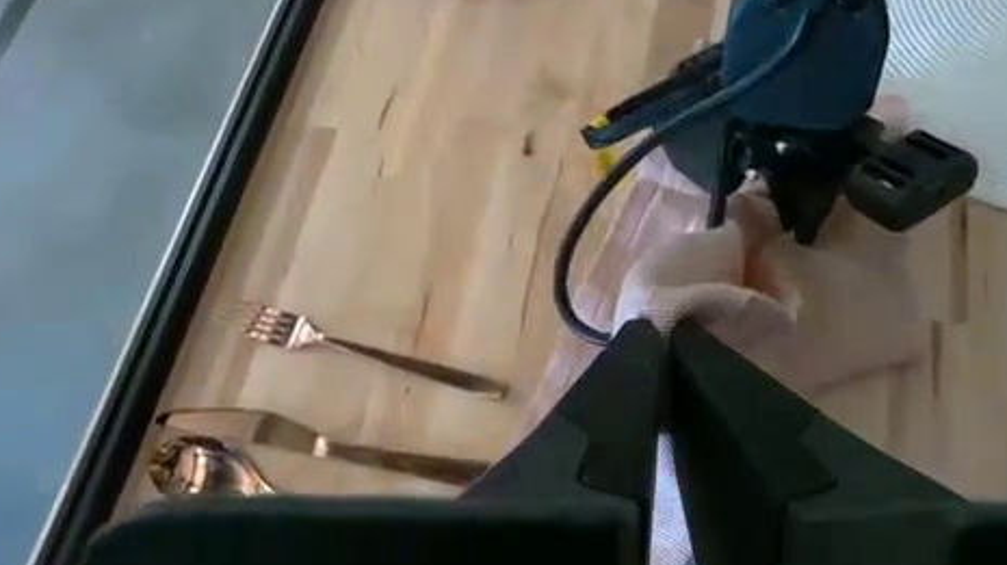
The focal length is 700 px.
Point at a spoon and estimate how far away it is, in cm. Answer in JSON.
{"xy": [224, 466], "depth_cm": 42.6}
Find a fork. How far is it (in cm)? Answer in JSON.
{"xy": [362, 351], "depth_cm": 44.9}
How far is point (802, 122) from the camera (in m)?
0.289
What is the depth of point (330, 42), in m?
0.556
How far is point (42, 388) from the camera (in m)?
1.304
